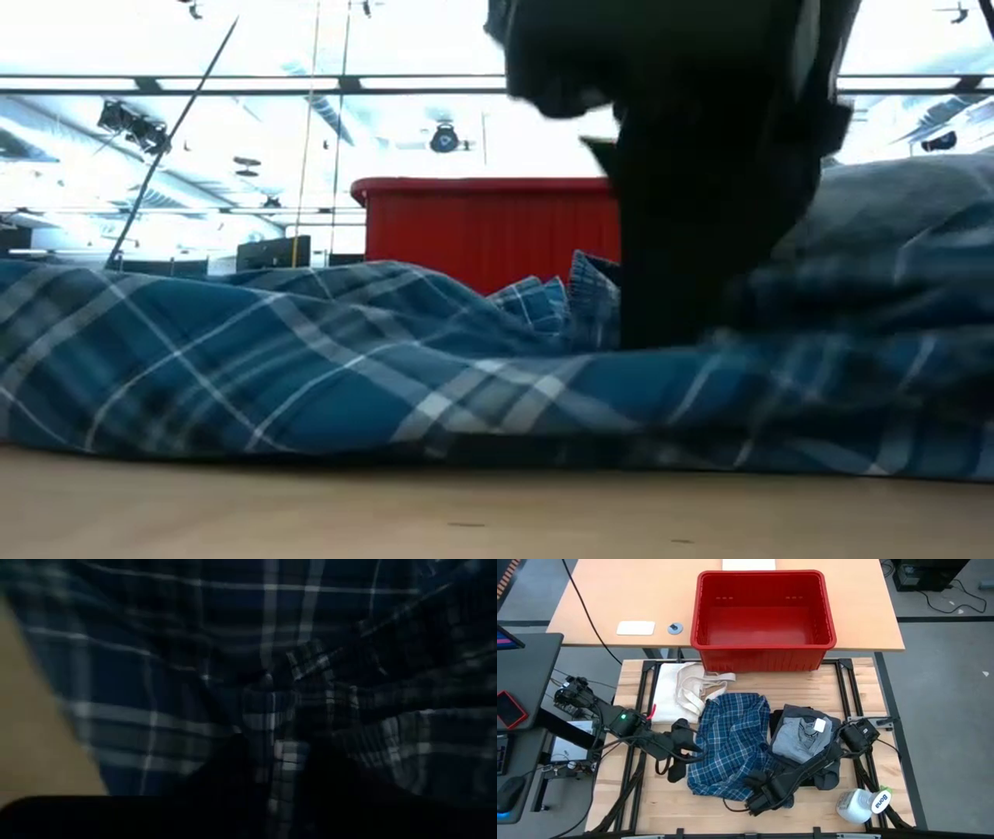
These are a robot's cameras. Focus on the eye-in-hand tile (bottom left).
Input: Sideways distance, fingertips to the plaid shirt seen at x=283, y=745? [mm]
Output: 3 to the right
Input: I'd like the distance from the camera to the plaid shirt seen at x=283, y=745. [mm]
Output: 104
